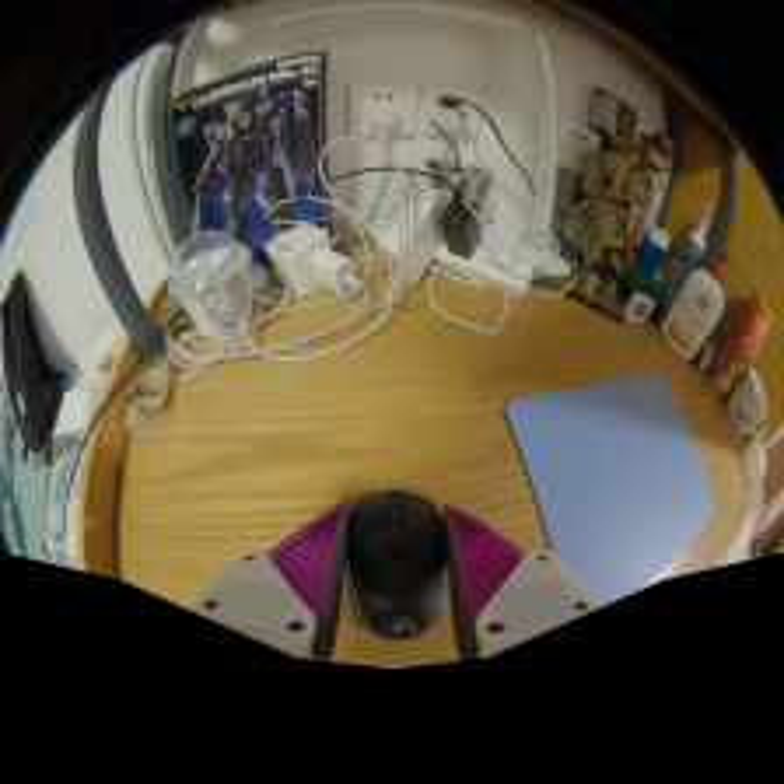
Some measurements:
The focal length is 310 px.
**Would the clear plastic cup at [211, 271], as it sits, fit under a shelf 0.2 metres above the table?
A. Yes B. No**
A.

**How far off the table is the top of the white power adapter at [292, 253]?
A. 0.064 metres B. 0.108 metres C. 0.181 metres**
A.

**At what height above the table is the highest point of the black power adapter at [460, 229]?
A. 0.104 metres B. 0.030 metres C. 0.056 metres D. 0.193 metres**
A.

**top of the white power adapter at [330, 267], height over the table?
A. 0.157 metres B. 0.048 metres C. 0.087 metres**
B.

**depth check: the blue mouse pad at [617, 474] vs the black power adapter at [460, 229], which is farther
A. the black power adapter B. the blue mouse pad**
A.

